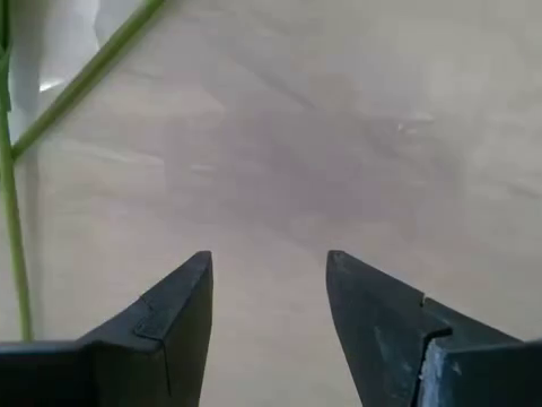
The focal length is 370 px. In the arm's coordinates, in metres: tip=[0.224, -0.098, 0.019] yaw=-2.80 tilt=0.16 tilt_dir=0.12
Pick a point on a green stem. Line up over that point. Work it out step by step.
Green stem: pixel (94, 71)
Where the gripper would land: (282, 233)
Gap right in the picture ≈ -0.065 m
Gap up in the picture ≈ 0.055 m
Picture right, in the arm's axes = (cos(yaw), sin(yaw)) = (cos(-2.80), sin(-2.80)) = (-0.942, -0.335)
Picture up, in the arm's axes = (-sin(yaw), cos(yaw)) = (0.335, -0.942)
Move = gap right × picture right + gap up × picture up = -0.065 × (-0.942, -0.335) + 0.055 × (0.335, -0.942) = (0.080, -0.030) m
Target = tip + move = (0.224, -0.098) + (0.080, -0.030) = (0.304, -0.128) m
Distance to move = √(0.080² + (-0.030)²) = 0.085 m
Lined up already (within 0.02 m)? 0.085 ≥ 0.02, so no
